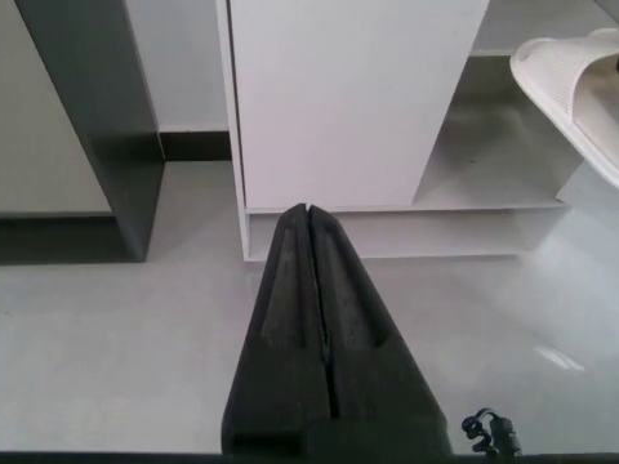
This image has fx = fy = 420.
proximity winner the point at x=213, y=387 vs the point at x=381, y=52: point at x=381, y=52
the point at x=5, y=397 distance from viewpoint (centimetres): 61
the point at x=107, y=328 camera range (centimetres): 69
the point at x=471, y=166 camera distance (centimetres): 75
